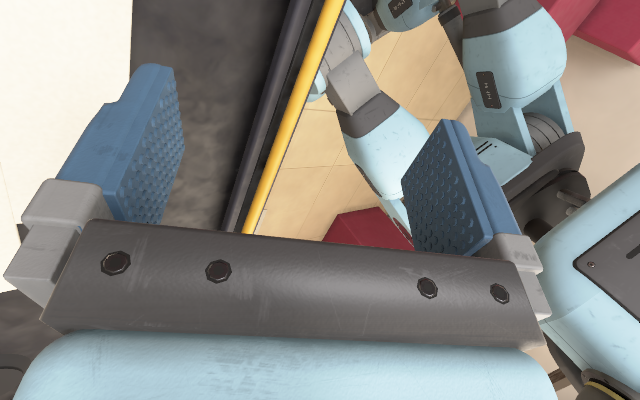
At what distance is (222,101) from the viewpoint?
1.184ft

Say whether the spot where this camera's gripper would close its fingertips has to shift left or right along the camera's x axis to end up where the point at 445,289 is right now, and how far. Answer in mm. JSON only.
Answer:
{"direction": "right", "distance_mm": 32}

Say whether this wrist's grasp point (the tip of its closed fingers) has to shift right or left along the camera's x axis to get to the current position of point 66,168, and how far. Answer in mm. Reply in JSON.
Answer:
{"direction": "left", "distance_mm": 53}

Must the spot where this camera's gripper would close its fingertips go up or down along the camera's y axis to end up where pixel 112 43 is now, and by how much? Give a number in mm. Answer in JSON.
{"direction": "up", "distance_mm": 101}

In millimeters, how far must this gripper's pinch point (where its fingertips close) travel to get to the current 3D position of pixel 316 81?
446

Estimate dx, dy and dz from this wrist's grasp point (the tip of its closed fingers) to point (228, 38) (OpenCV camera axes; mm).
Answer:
(-84, -130, 188)

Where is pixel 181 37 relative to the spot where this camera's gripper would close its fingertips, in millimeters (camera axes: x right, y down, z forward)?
(-120, -120, 165)

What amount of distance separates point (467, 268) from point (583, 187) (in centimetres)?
74.7

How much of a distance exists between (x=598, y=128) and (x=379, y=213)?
1206mm

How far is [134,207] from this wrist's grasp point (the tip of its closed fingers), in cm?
6.8

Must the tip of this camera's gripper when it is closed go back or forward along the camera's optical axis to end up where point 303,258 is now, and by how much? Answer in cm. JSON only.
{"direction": "back", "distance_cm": 6.1}

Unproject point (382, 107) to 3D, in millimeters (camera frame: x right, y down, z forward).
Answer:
(111, -165, 580)

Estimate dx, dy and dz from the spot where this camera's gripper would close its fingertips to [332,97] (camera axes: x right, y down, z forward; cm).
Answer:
(2.9, -16.8, 48.9)

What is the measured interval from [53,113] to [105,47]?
74 millimetres

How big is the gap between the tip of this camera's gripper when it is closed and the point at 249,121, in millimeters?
292

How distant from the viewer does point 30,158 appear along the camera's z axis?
11.55 inches

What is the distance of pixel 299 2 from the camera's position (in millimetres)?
297

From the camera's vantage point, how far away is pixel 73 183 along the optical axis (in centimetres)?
7.1

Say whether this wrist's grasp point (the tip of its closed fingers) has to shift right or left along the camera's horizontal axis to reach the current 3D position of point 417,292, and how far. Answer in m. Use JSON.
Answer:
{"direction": "right", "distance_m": 0.025}

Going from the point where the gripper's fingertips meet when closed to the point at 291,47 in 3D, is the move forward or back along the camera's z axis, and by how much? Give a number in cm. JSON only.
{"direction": "forward", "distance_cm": 19.4}
